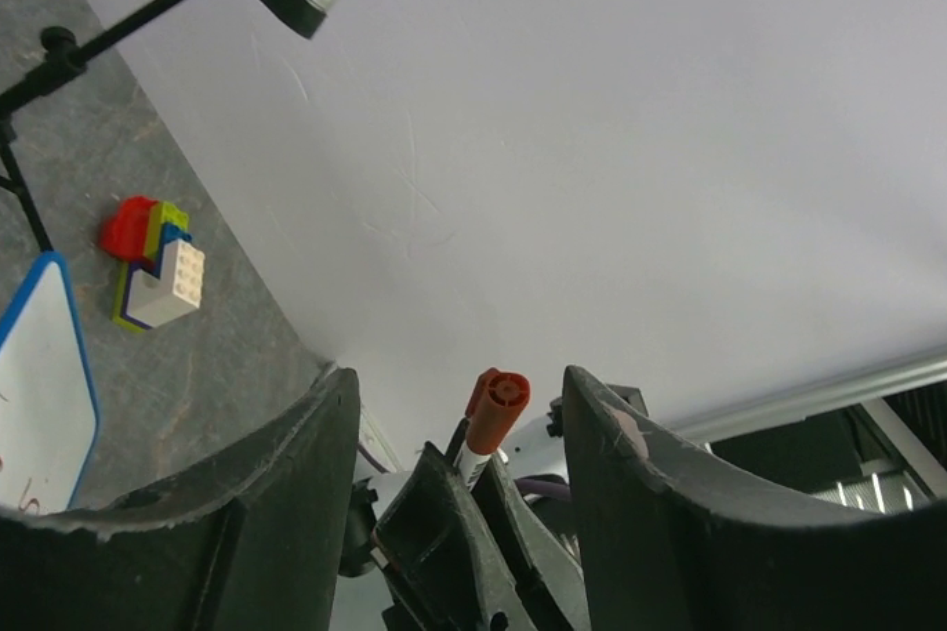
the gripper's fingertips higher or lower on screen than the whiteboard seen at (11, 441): Higher.
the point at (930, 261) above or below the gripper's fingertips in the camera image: Above.
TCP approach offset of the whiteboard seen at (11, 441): 0.07 m.
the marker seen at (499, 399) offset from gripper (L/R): 0.01 m right.
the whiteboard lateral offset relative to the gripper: 0.25 m left.
